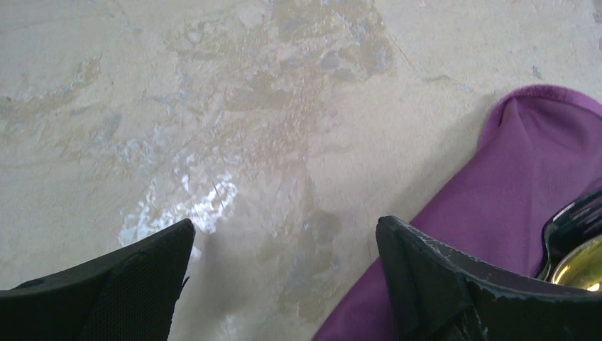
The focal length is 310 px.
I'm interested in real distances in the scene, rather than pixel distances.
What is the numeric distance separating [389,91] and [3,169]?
22.9cm

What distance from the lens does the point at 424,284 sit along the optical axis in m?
0.104

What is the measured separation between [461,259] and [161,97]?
18.1 centimetres

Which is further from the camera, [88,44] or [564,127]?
[88,44]

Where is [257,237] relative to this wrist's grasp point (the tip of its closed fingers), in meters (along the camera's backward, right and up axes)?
(-0.017, -0.018, -0.010)

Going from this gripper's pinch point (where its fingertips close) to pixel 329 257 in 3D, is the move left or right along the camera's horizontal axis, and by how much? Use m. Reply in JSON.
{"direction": "right", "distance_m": 0.021}

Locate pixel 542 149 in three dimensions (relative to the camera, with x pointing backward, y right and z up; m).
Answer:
(-0.158, 0.124, 0.012)

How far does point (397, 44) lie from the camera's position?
8.04 inches

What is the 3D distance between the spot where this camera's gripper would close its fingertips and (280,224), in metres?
0.020

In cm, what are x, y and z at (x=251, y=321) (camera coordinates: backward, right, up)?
(-15.3, -2.7, -7.4)

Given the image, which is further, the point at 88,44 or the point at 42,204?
the point at 88,44

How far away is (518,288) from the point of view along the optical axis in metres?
0.070

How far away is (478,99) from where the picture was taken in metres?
0.195

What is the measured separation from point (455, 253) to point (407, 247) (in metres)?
0.021

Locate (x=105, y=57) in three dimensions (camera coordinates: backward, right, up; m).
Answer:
(-0.193, -0.128, 0.074)

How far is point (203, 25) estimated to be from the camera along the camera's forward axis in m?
0.203

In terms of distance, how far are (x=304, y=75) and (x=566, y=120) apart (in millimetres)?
148

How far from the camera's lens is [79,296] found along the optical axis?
7.2 centimetres

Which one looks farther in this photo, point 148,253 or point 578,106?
point 578,106

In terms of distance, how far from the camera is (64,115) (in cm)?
18.0

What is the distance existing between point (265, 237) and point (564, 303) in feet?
0.437

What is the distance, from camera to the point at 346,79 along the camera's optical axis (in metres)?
0.195

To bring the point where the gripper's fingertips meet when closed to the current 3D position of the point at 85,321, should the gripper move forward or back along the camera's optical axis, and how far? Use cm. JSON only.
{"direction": "back", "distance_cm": 7.4}

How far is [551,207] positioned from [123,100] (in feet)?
0.797

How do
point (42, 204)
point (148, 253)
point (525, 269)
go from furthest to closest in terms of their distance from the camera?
1. point (42, 204)
2. point (525, 269)
3. point (148, 253)

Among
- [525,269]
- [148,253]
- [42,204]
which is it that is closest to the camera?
[148,253]

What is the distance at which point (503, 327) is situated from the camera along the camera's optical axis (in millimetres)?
63
